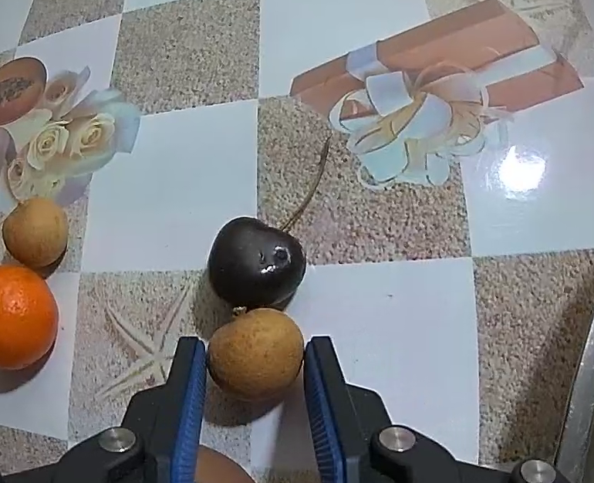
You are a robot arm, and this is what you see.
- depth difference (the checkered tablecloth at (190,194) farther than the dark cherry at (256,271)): 3.1 centimeters
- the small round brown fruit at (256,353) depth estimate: 11.6 centimeters
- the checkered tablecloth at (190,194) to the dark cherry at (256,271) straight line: 4.7 centimeters
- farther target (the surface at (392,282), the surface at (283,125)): the surface at (283,125)
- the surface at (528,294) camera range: 13.0 centimeters
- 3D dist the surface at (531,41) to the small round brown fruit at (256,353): 14.6 centimeters
